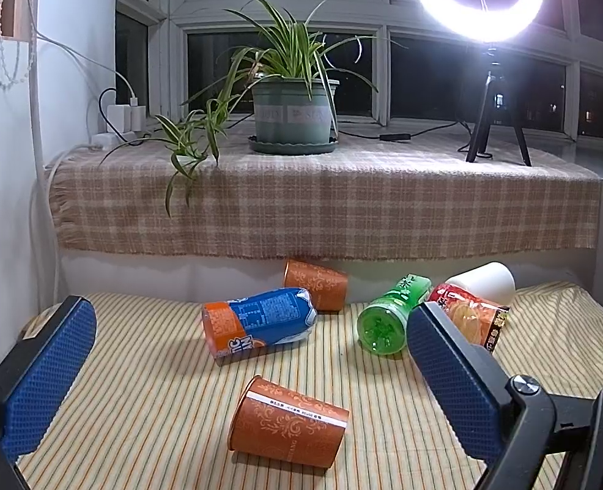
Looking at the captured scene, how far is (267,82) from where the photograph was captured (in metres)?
0.523

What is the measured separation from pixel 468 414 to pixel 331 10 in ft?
3.972

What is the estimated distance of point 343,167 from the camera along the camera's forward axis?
0.484 meters

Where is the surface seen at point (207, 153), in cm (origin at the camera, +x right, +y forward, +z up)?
(-11.4, 43.8, 11.0)

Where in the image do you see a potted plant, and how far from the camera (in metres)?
(292, 109), 0.536 metres

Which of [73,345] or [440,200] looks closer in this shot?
[73,345]

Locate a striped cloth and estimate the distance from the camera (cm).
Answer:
(155, 482), 24.4 cm

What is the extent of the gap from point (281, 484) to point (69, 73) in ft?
2.107

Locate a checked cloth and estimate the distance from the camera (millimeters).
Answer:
[326, 200], 494 millimeters

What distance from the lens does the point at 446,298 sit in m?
0.393

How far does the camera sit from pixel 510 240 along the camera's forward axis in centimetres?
53.6

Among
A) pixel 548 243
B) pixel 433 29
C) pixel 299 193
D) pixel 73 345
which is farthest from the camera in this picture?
pixel 433 29

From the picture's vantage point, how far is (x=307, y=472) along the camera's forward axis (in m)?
0.272

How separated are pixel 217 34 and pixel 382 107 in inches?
23.27

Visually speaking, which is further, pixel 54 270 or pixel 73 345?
pixel 54 270

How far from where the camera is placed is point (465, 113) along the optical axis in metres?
1.210

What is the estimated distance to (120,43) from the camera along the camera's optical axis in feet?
2.541

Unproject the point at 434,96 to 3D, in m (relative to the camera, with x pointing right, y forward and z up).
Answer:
(0.473, 1.174, 0.492)

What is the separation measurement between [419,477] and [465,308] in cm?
18.4

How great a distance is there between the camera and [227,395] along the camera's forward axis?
1.164ft

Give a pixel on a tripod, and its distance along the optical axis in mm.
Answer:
(487, 102), 533 mm

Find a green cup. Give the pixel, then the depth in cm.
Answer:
[387,324], 40.7 cm
